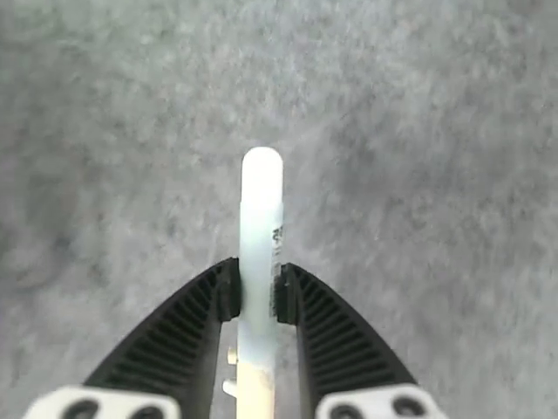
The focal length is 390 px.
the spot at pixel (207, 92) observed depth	172 mm.
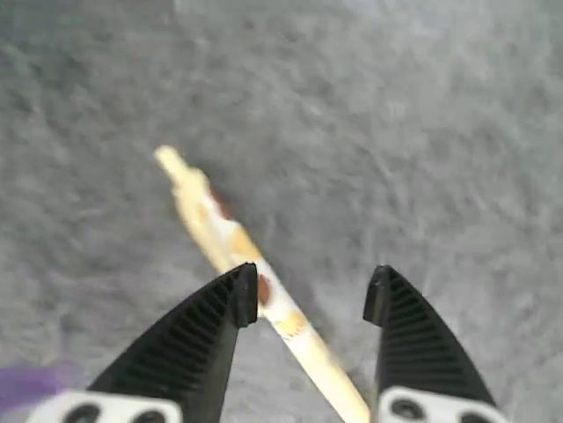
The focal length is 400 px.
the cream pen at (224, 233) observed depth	129 mm.
